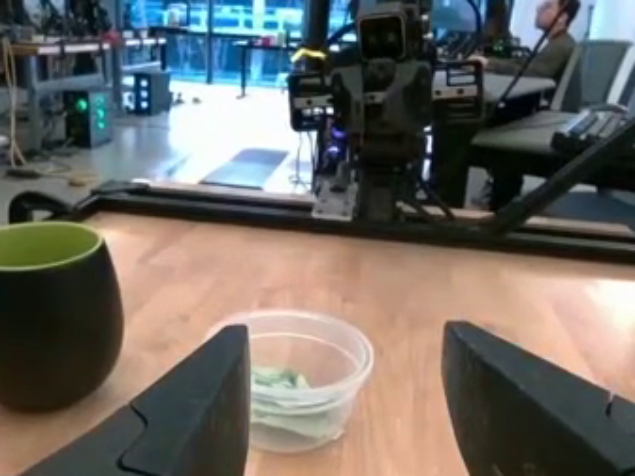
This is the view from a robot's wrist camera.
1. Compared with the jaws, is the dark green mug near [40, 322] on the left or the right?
Going by the photo, left.
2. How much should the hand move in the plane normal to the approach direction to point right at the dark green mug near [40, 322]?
You'd move 0.154 metres to the left and 0.114 metres down.
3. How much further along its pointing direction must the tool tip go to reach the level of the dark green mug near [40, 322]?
0.220 metres or so.
